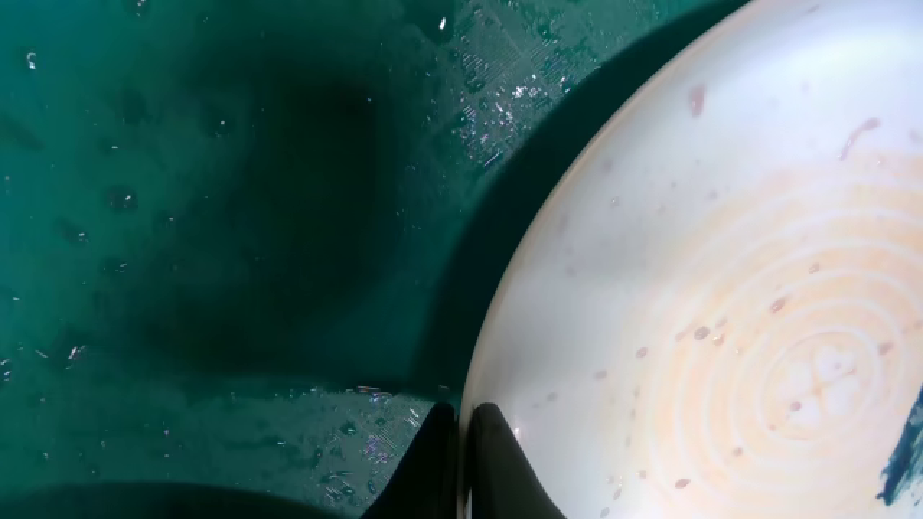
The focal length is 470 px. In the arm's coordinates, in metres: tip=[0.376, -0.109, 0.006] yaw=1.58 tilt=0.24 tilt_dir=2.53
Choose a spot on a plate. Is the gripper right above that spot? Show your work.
Plate: pixel (721, 289)
Where the gripper would land: (453, 398)
Gap right in the picture ≈ 0.060 m
Gap up in the picture ≈ 0.024 m
Picture right, in the arm's axes = (cos(yaw), sin(yaw)) = (cos(1.58), sin(1.58)) = (-0.009, 1.000)
Picture up, in the arm's axes = (-sin(yaw), cos(yaw)) = (-1.000, -0.009)
Move = gap right * picture right + gap up * picture up = 0.060 * (-0.009, 1.000) + 0.024 * (-1.000, -0.009) = (-0.025, 0.060) m
New position = tip + move = (0.376, -0.109) + (-0.025, 0.060) = (0.351, -0.049) m
Length of the move = sqrt((-0.025)^2 + 0.060^2) = 0.065 m
Lined up (within 0.02 m)? 0.065 >= 0.02, so no
